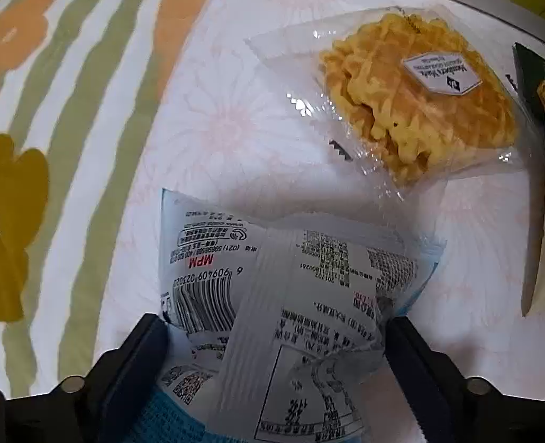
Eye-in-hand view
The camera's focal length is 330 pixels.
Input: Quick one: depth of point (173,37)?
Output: 0.361 m from the camera.
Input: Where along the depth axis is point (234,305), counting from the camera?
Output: That's 0.091 m.
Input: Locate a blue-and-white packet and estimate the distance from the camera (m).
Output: (277,333), 0.083 m
